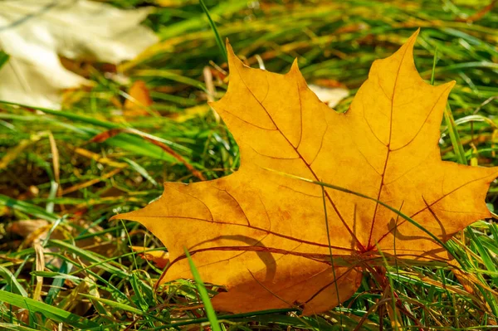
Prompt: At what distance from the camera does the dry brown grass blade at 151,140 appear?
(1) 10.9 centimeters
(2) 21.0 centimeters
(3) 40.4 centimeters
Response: 3

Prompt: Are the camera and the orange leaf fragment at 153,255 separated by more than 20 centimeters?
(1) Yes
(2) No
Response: 1

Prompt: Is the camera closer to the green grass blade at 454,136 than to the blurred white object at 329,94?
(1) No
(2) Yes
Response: 2

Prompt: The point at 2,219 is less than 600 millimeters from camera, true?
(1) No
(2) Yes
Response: 2

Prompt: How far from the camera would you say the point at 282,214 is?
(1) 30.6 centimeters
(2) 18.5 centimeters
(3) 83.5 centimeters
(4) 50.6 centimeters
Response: 1

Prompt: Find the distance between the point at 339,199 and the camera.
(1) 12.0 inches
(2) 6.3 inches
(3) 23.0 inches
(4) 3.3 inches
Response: 1

